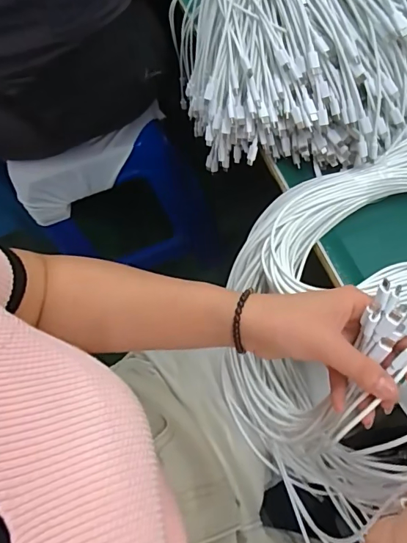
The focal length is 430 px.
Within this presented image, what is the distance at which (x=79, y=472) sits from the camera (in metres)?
0.247

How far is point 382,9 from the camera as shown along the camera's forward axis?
0.349 m

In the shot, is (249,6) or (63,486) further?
(249,6)

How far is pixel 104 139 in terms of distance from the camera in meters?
0.872

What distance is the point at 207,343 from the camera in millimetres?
379

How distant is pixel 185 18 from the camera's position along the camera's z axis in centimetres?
63.9

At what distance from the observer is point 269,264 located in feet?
1.433

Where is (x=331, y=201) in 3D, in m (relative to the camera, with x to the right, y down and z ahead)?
(0.138, -0.076, 0.438)

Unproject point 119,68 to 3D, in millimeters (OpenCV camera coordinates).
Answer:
(-135, -333, 679)

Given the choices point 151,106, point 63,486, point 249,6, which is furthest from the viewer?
point 151,106

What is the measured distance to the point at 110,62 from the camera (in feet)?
2.199

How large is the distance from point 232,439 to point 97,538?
0.928 ft

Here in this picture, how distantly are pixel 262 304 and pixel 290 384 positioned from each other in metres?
0.172

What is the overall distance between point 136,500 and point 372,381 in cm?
16.5

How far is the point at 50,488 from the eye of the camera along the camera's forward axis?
236mm

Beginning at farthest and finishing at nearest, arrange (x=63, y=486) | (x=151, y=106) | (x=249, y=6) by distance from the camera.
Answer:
(x=151, y=106) > (x=249, y=6) > (x=63, y=486)

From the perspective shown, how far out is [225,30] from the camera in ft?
1.404

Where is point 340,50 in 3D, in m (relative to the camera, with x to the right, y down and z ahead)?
(0.137, -0.221, 0.380)

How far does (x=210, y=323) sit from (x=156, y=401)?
0.166m

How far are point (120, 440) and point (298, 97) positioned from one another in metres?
0.338

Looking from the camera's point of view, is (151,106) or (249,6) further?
(151,106)

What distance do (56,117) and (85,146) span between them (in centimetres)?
13.1
